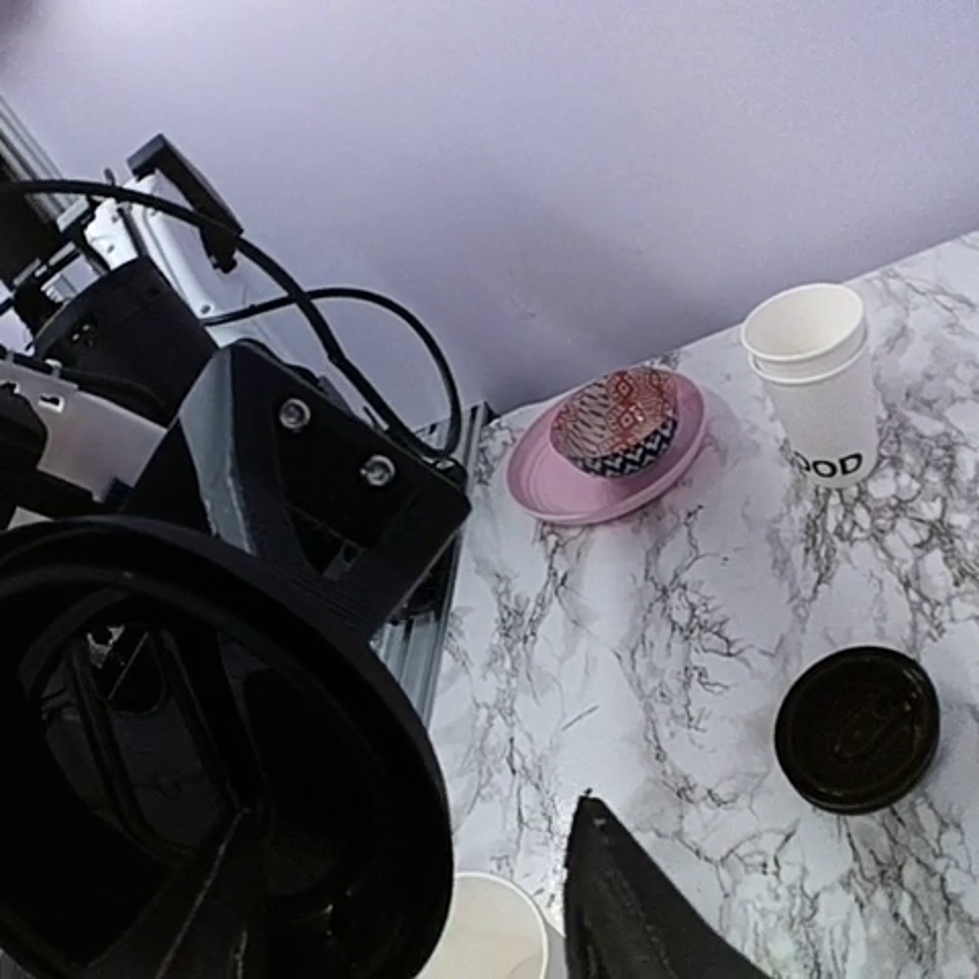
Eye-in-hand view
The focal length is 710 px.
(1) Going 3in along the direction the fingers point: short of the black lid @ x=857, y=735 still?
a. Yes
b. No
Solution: a. Yes
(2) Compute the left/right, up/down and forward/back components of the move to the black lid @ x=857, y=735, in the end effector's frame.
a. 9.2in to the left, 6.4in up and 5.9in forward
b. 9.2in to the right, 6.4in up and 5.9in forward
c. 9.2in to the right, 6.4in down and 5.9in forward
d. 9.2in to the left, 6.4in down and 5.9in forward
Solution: c. 9.2in to the right, 6.4in down and 5.9in forward
